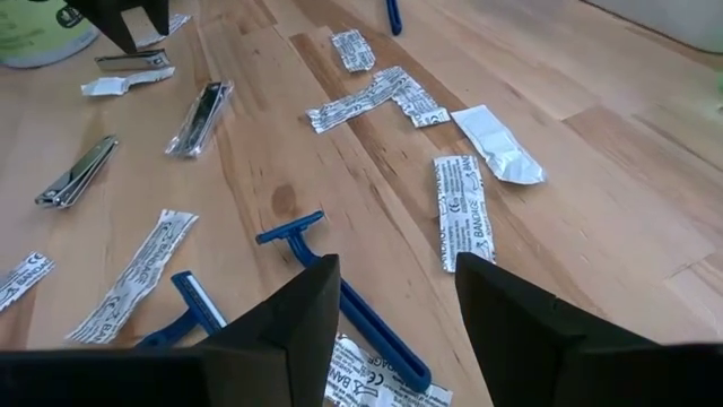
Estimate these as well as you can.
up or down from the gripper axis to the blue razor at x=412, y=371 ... down
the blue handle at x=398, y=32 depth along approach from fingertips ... 30.4 cm
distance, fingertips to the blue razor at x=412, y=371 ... 7.4 cm
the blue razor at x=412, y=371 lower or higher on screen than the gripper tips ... lower
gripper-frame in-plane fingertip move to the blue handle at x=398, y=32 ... right: 1.8 cm and up: 8.7 cm
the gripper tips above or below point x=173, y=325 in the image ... above
